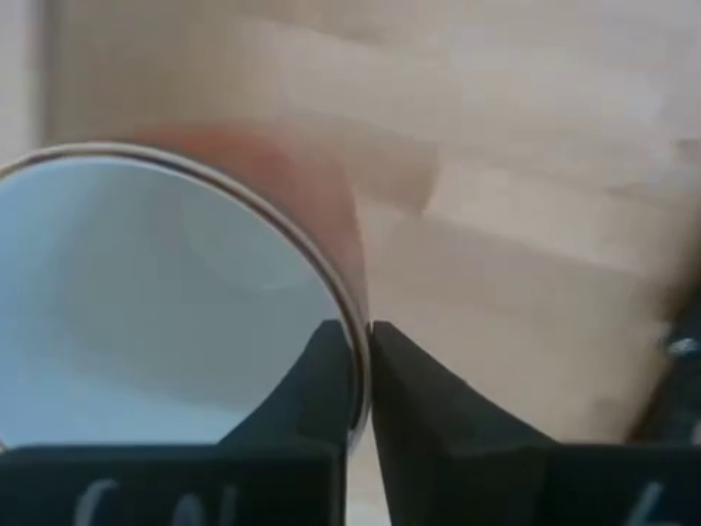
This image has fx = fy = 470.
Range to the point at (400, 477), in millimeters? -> 79 mm.
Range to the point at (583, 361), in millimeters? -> 341 mm.
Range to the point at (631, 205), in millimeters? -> 301 mm.
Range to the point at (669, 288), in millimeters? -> 316 mm.
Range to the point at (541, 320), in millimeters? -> 335 mm.
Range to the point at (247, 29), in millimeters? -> 294 mm.
